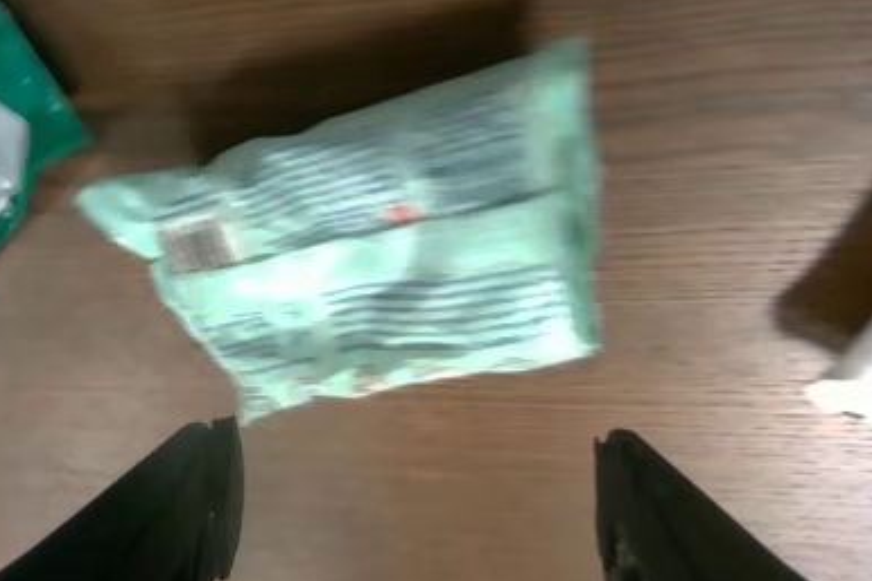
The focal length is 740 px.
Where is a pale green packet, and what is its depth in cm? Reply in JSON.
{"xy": [369, 252], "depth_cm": 15.9}
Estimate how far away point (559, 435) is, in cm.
21.7
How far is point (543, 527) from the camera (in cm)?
23.4
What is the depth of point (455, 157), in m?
0.15
